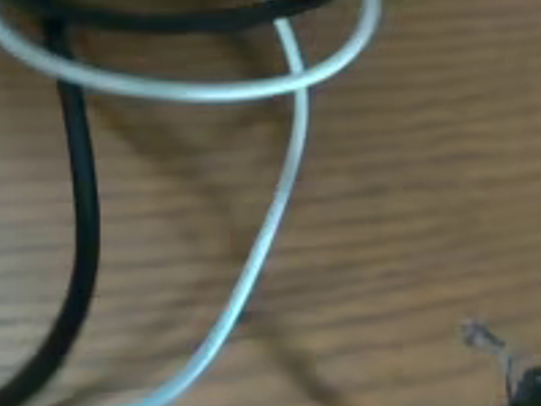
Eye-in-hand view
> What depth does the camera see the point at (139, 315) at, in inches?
about 8.1 inches
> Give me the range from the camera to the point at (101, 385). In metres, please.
about 0.204 metres
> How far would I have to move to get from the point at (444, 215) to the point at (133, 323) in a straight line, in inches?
about 3.2 inches
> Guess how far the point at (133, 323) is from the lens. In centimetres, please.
about 20.4 centimetres
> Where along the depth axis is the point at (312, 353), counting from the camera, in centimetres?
about 22.1 centimetres
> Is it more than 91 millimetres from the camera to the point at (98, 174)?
yes
